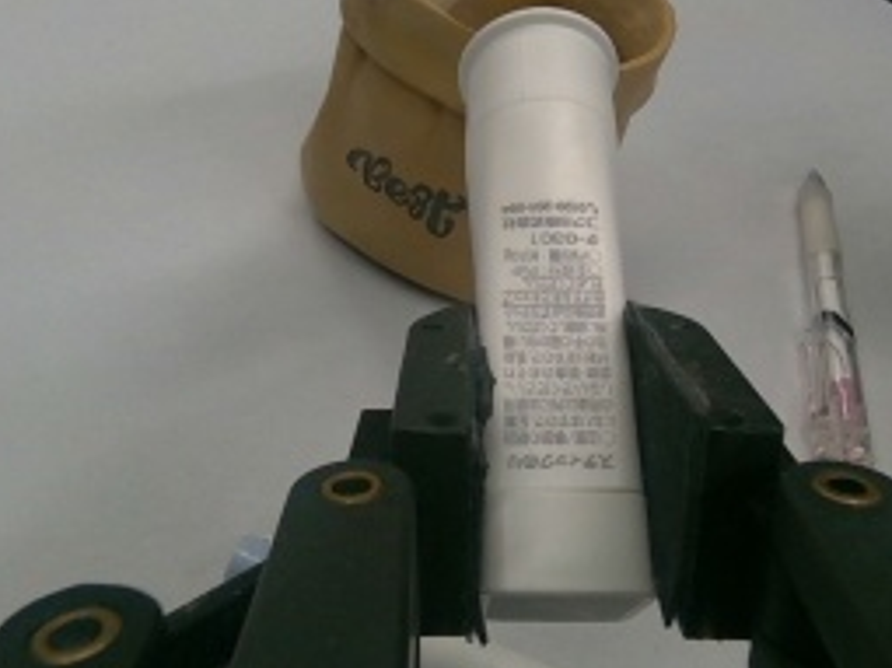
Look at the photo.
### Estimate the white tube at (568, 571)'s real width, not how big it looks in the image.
roughly 1.7 cm

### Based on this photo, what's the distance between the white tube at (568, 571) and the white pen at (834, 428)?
roughly 16.0 cm

